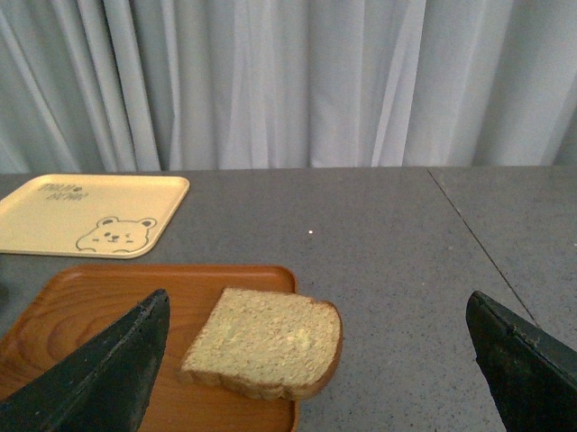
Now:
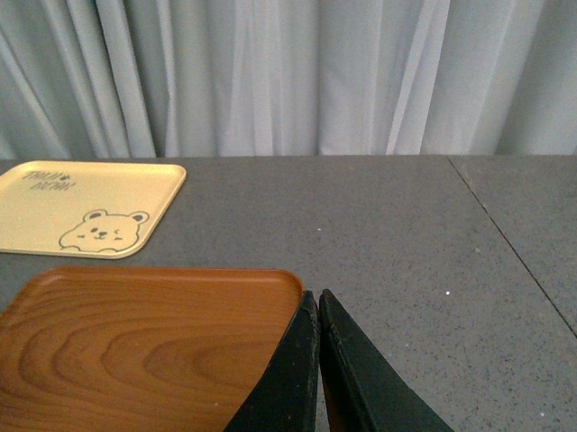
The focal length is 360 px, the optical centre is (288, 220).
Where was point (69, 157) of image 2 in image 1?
[81, 171]
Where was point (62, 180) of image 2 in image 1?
[75, 191]
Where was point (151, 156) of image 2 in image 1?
[157, 169]
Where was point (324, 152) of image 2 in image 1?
[314, 165]
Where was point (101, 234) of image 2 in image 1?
[114, 238]
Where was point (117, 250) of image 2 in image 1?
[129, 251]
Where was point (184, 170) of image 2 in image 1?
[187, 181]
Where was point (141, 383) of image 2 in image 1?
hidden
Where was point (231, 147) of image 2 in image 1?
[230, 161]
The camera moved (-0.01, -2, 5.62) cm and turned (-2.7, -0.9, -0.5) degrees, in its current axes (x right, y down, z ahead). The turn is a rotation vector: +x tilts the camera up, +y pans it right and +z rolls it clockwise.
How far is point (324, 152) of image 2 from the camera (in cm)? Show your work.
Match in image 1: (314, 165)
Lens distortion: small
With the camera's turn undone = (314, 165) rotated by (2.7, 0.9, 0.5) degrees = (320, 148)
Parallax in x = 320 - 324 = -4 px, too small to triangulate
Estimated depth ≈ 65.2 cm
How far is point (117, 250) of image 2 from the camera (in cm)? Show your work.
Match in image 1: (129, 251)
Lens distortion: small
With the camera's turn undone = (129, 251) rotated by (2.7, 0.9, 0.5) degrees = (136, 232)
Parallax in x = 136 - 117 = 19 px
Pixels from centre = 136 - 288 = -152 px
Depth = (focal length × move right - pixels from centre × move ahead) / parallax = (360 × (-0.01) - (-152) × 5.62) / 19 = (-3.6 - (-854.24)) / 19 = 850.64 / 19 = 44.8 cm
